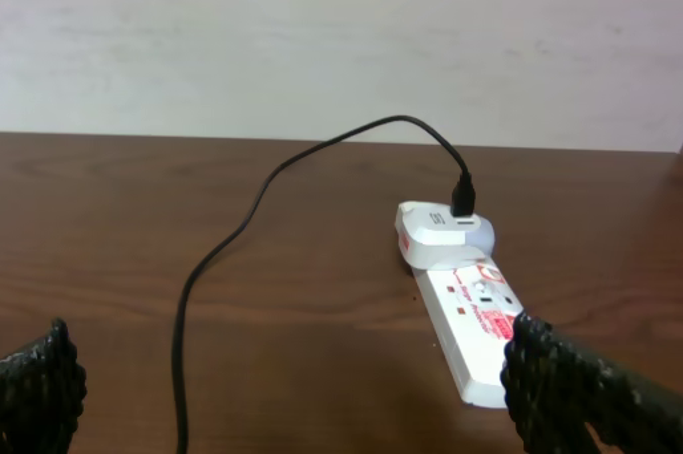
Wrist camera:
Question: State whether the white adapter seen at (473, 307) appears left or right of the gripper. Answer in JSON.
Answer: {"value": "right"}

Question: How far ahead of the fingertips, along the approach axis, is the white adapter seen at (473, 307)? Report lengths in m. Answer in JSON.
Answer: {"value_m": 0.179}

